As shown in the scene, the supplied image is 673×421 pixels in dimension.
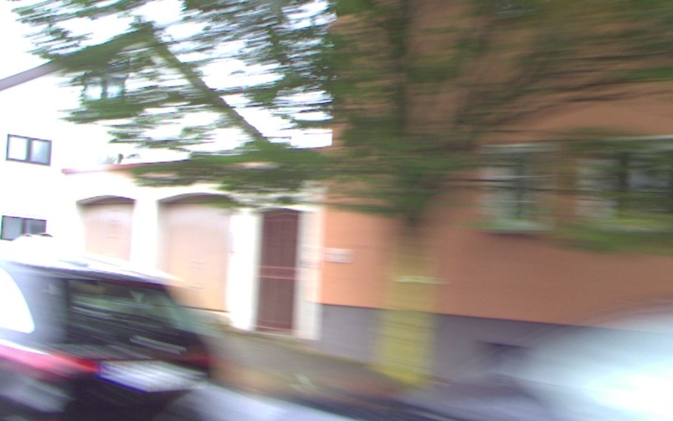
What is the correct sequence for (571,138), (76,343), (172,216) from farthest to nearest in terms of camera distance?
(172,216), (571,138), (76,343)

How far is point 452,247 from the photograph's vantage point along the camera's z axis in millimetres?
9009

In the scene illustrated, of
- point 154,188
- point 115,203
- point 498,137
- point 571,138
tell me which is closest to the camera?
point 571,138

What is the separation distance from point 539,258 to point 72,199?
1107cm

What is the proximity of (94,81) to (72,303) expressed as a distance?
2.02 meters

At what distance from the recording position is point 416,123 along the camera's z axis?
17.6ft

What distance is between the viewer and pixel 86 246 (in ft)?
49.2

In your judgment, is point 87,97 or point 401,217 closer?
point 401,217

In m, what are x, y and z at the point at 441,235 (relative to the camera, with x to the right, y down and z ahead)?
(1.54, 0.35, 9.12)

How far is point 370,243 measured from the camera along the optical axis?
32.1 ft

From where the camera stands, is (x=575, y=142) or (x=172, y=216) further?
(x=172, y=216)

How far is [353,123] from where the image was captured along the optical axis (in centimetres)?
519

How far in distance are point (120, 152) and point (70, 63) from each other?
36.9 inches

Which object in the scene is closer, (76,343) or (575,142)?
(76,343)

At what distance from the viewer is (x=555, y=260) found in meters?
8.15

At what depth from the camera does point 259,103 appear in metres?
6.38

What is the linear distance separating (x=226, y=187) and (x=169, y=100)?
1.12 meters

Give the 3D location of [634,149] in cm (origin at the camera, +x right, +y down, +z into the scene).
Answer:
(224, -45, 466)

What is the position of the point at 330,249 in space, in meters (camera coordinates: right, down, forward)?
(-0.08, 0.61, 10.18)

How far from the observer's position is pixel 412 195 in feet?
17.3

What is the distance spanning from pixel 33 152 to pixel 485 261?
19713 mm

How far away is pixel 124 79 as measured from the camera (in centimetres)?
695

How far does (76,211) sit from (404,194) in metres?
11.8
